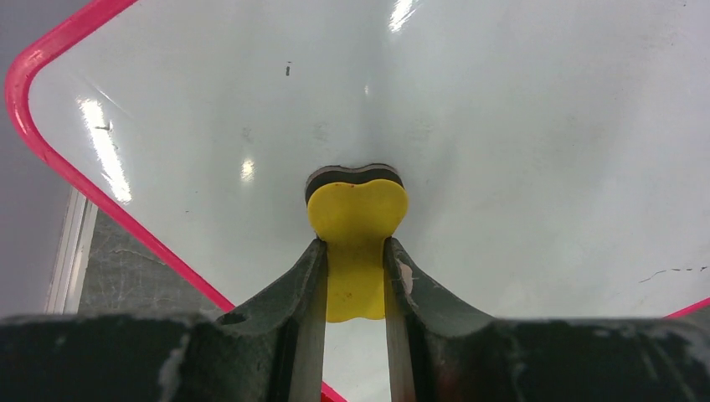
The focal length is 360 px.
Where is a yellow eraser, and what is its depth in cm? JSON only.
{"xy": [357, 210], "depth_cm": 13.7}
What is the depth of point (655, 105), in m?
0.15
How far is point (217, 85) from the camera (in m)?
0.12
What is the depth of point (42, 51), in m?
0.11
